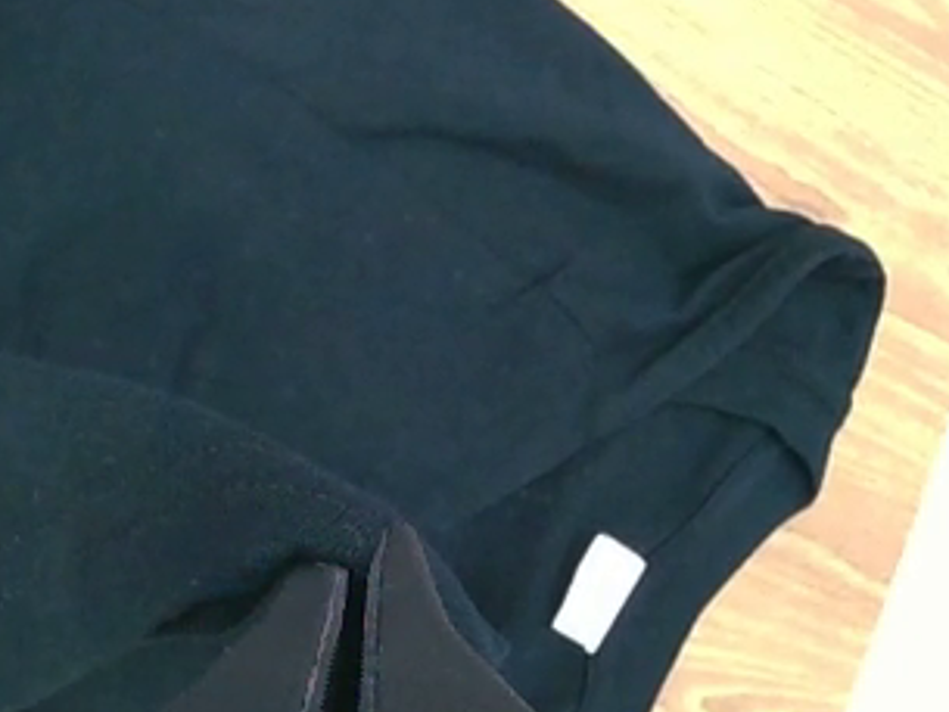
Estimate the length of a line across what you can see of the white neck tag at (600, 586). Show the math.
Physical size: about 3.0 cm
Endpoints: (570, 637), (624, 547)
Size in pixels = sqrt((624 - 570)^2 + (637 - 547)^2) = 105 px
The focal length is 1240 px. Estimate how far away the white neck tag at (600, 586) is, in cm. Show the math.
Distance = focal length * physical size / size in pixels = 1240 * 3.0 / 105 = 35.4 cm
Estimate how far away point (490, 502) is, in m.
0.35
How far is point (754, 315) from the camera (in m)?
0.36
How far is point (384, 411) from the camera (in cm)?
33.5
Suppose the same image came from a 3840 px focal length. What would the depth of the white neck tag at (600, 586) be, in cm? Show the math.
Distance = focal length * physical size / size in pixels = 3840 * 3.0 / 105 = 109.7 cm
